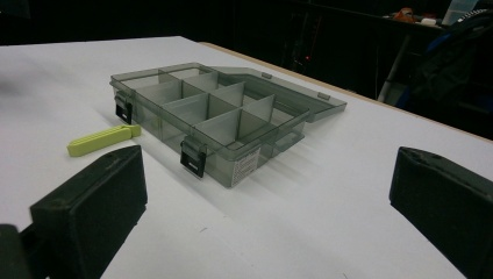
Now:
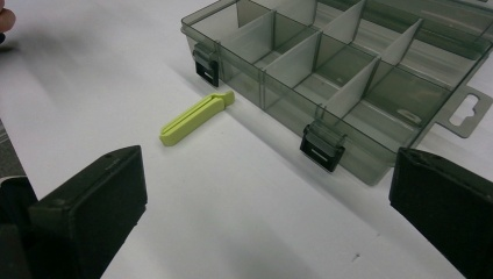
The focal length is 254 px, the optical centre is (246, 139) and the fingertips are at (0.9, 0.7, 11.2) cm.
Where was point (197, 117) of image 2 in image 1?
[105, 137]
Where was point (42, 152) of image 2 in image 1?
out of view
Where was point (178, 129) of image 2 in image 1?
[87, 142]
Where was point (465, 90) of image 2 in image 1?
[289, 129]
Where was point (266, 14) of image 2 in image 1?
[175, 81]
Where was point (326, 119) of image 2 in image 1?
[195, 135]
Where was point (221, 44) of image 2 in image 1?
[136, 91]
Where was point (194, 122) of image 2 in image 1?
[102, 142]
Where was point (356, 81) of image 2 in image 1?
[224, 120]
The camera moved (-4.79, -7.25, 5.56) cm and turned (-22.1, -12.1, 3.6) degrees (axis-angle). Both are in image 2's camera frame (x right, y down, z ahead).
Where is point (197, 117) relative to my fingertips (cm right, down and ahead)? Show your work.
Match in image 1: (105, 137)
Lens distortion: small
Without the rotation = (105, 137) rotated by (22.1, 12.1, -3.6) degrees = (159, 46)
Parallax in y = 46 − 117 = -71 px
Pixels from centre = 46 − 139 = -93 px
Depth = (focal length × move down − pixels from centre × move ahead) / parallax = (254 × (-7.25) − (-93) × 5.56) / (-71) = (-1841.5 − (-517.08)) / (-71) = -1324.42 / (-71) = 18.7 cm
Right of the camera = (x − centre x) × depth / focal length = (197 − 246) × 18.7 / 254 = -3.6 cm
Down from the camera = (y − centre y) × depth / focal length = (117 − 139) × 18.7 / 254 = -1.6 cm
From the fingertips = (right, down, depth) − fingertips = (-3.6, -1.6, 18.7) − (0.9, 0.7, 11.2) = (-4.5, -2.3, 7.5) cm
Is that point where the fingertips would close? no
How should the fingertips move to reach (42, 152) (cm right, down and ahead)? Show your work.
Match in image 1: out of view, so can't triangulate
Depth ≈ 19.2 cm
Right of the camera ≈ -15.6 cm
Down from the camera ≈ 1.1 cm
From the fingertips = (right, down, depth) − fingertips = (-15.6, 1.1, 19.2) − (0.9, 0.7, 11.2) = (-16.5, 0.4, 8.0) cm
Is that point where the fingertips would close? no
